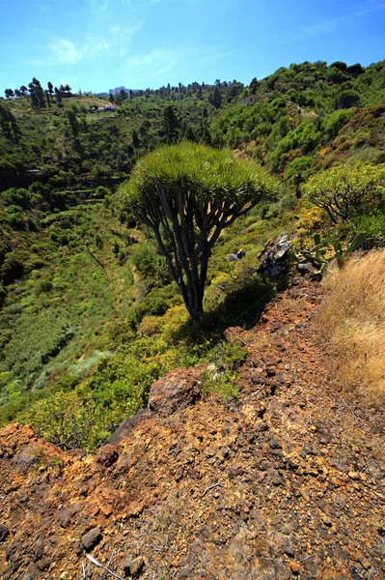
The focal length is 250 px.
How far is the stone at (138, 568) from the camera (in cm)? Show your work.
Endpoints: (141, 556), (132, 578)
True span ≈ 19.7 cm
Apparent span = √((141 - 132)² + (578 - 556)²) = 24 px
Depth = focal length · true span / apparent span = 250 · 19.7 / 24 = 205.2 cm
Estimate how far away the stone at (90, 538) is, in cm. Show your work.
Endpoints: (101, 529), (82, 548)
True span ≈ 24.6 cm
Apparent span = √((101 - 82)² + (548 - 529)²) = 27 px
Depth = focal length · true span / apparent span = 250 · 24.6 / 27 = 227.8 cm
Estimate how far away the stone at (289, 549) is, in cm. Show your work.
Endpoints: (286, 537), (294, 558)
True span ≈ 17.3 cm
Apparent span = √((294 - 286)² + (558 - 537)²) = 22 px
Depth = focal length · true span / apparent span = 250 · 17.3 / 22 = 196.6 cm
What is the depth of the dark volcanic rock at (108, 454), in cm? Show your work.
Endpoints: (107, 444), (107, 467)
True span ≈ 30.7 cm
Apparent span = 467 - 444 = 23 px
Depth = focal length · true span / apparent span = 250 · 30.7 / 23 = 333.7 cm
